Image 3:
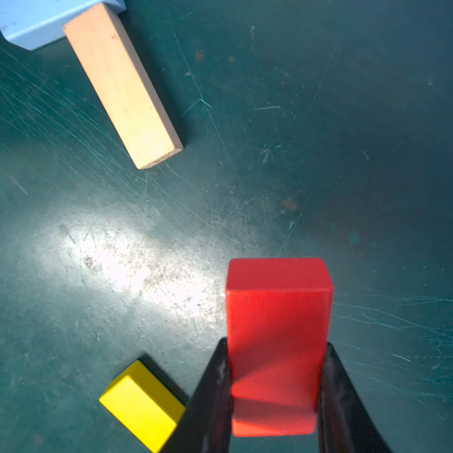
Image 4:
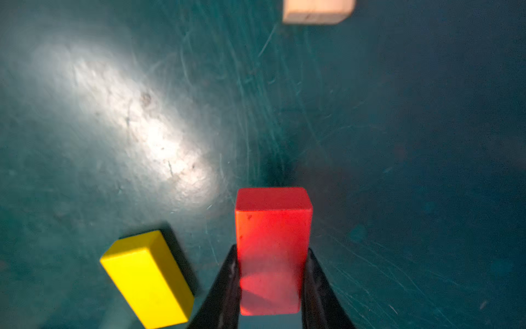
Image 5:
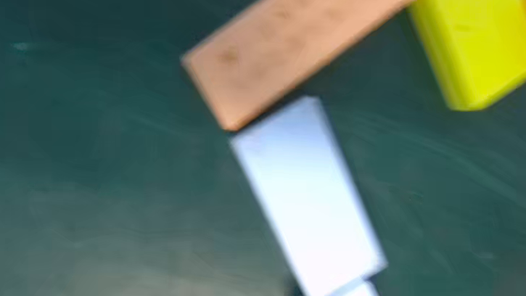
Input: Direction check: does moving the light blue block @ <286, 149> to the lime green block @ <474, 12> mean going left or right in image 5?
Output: right
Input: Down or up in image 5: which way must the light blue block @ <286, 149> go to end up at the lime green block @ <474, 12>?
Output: up
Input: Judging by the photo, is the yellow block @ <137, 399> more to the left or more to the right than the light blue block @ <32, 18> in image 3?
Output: right
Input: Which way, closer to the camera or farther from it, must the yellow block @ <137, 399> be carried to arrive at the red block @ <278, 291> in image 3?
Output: closer
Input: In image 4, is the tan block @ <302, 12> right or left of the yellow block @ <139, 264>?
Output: right
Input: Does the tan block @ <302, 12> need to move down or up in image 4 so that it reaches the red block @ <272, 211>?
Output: down
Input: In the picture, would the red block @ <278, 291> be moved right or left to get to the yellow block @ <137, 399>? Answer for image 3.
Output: left
